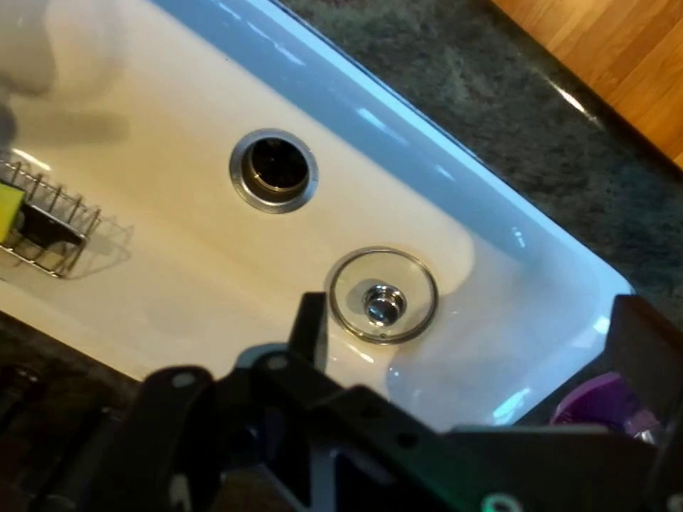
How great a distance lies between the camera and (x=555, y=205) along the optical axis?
423mm

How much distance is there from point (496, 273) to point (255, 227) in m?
0.333

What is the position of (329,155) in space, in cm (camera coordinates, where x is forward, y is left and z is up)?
(65.9, 1.4, 12.7)

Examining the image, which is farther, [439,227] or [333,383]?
[439,227]

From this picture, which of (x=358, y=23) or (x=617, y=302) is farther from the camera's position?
(x=358, y=23)

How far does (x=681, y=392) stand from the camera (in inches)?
4.72

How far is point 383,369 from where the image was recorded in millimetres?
796

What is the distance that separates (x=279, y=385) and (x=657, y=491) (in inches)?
2.65

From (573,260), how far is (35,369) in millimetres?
571

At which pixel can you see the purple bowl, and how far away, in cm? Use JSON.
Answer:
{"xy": [595, 401], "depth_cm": 51.1}

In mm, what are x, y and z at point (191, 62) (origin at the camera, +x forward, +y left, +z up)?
(614, 173, 223)

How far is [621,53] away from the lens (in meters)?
0.388

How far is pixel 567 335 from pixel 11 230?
600 mm

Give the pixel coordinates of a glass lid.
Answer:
(382, 294)

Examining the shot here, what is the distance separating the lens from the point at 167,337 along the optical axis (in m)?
0.652

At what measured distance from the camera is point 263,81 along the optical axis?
24.24 inches

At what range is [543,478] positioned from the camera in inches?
3.23

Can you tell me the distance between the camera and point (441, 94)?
0.395m

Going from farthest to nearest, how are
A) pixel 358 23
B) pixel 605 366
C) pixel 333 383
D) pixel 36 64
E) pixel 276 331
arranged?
pixel 276 331, pixel 36 64, pixel 605 366, pixel 358 23, pixel 333 383
